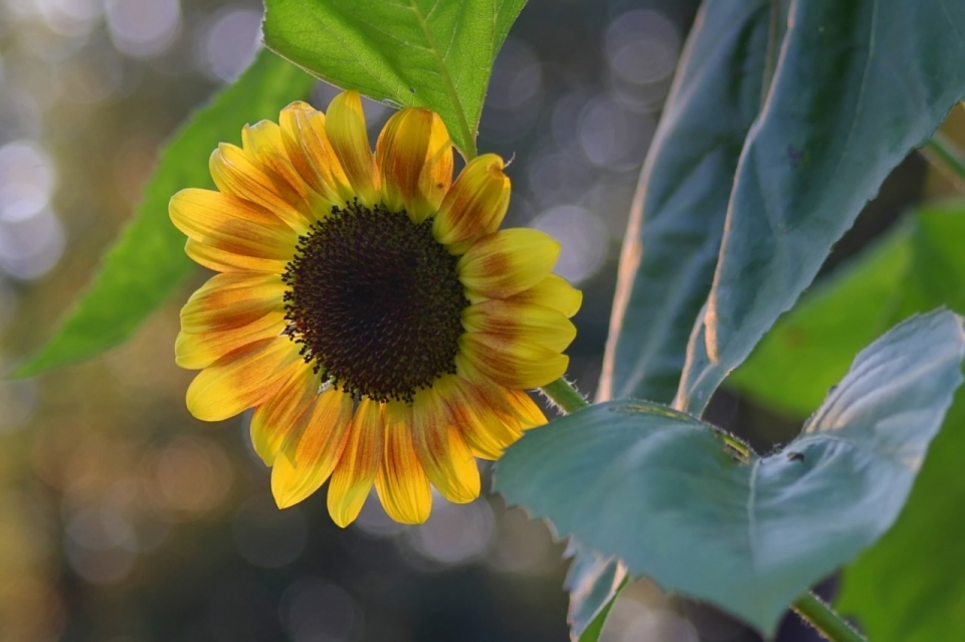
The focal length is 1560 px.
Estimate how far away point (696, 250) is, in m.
0.400
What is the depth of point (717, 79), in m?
0.413
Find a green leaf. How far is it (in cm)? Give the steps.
Position in the image: (153, 229)
Edge pixels: (35, 374), (276, 57)
Size in pixels = sqrt((276 - 35)^2 + (374 - 57)^2) = 398 px
Physical size ≈ 11.2 cm
Distance from the camera = focal length * physical size / size in pixels = 1560 * 11.2 / 398 = 43.9 cm
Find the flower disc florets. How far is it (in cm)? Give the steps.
Position in the image: (375, 301)
Edge pixels: (333, 207), (415, 390)
Size in pixels = sqrt((415 - 333)^2 + (390 - 207)^2) = 201 px
Physical size ≈ 5.0 cm
Distance from the camera = focal length * physical size / size in pixels = 1560 * 5.0 / 201 = 38.8 cm
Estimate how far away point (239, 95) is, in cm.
43.6
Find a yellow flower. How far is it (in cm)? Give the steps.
Position in the image: (369, 308)
Edge pixels: (257, 125), (477, 495)
Size in pixels = sqrt((477 - 257)^2 + (495 - 125)^2) = 430 px
Physical size ≈ 10.4 cm
Distance from the camera = focal length * physical size / size in pixels = 1560 * 10.4 / 430 = 37.7 cm
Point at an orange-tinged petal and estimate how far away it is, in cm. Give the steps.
Position in the image: (357, 463)
Edge pixels: (340, 525), (375, 401)
Size in pixels = sqrt((375 - 340)^2 + (525 - 401)^2) = 129 px
Physical size ≈ 3.1 cm
Distance from the camera = focal length * physical size / size in pixels = 1560 * 3.1 / 129 = 37.5 cm
